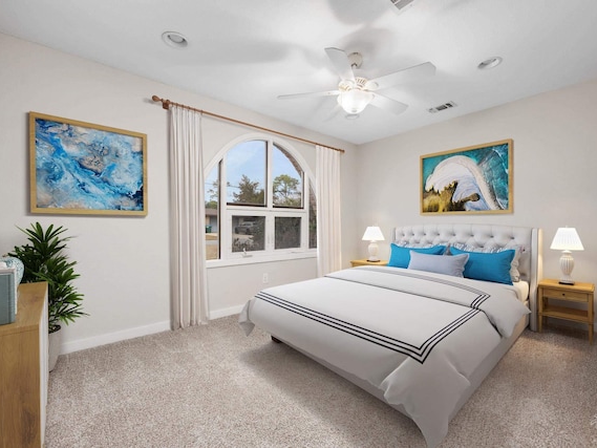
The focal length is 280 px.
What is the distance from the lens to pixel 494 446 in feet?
4.60

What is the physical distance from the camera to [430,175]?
13.1ft

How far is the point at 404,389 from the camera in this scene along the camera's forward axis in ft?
4.49

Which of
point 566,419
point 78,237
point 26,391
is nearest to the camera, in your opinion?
point 26,391

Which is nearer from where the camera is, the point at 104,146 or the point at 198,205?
the point at 104,146

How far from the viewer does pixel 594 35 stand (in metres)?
2.05

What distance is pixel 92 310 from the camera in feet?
8.88

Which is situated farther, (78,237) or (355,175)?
(355,175)

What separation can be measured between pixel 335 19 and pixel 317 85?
0.95 metres

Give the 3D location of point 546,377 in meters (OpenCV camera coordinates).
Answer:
(1.81, 1.12, 1.98)

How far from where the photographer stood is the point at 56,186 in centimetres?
254

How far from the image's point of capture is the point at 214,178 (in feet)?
11.8

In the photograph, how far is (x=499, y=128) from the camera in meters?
3.35

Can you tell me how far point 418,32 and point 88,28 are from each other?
2506mm

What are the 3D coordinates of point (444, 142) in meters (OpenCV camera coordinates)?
(2.05, -1.14, 3.88)

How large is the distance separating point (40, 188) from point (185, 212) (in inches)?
45.4

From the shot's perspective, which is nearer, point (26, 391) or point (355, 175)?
point (26, 391)

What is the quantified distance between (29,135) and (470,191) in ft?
15.1

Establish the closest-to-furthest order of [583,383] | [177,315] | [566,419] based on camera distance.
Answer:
[566,419] → [583,383] → [177,315]

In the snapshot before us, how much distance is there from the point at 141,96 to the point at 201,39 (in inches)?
41.8

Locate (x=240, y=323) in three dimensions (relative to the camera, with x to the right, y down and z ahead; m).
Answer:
(-0.52, 0.91, 2.61)

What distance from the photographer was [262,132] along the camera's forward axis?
386cm

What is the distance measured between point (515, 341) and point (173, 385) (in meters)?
3.01
